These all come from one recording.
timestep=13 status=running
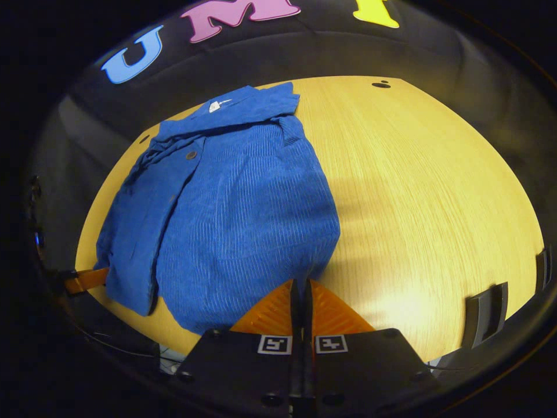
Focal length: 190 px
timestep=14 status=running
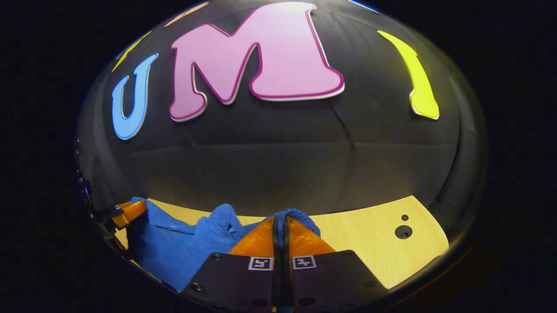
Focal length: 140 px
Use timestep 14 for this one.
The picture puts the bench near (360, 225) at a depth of 27.6cm.
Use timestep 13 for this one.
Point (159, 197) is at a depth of 25.2cm.
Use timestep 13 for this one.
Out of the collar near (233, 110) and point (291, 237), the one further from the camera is the collar near (233, 110).
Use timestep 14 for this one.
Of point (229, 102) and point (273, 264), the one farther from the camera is point (229, 102).
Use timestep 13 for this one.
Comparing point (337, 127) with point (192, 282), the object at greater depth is point (337, 127).
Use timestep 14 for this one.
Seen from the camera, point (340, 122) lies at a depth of 22.1cm.
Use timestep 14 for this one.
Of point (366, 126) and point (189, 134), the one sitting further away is point (189, 134).
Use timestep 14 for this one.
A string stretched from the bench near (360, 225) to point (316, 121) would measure 30.8cm.
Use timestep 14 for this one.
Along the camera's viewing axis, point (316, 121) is 22.5cm out.
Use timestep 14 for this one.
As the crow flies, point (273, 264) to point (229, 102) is 25.7cm.
